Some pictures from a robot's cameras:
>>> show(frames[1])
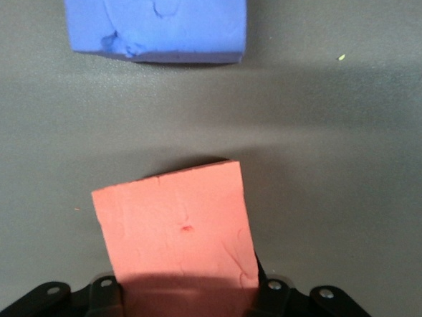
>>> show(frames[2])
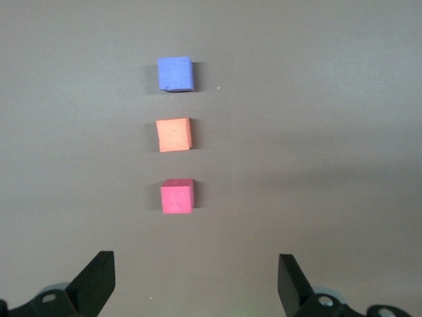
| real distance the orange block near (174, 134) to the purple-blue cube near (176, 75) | 4.5 inches |
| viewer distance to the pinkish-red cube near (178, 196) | 22.7 inches |
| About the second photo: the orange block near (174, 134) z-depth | 21.9 inches |
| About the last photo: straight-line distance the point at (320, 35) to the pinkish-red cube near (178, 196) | 17.4 inches |
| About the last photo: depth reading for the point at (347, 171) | 24.3 inches |
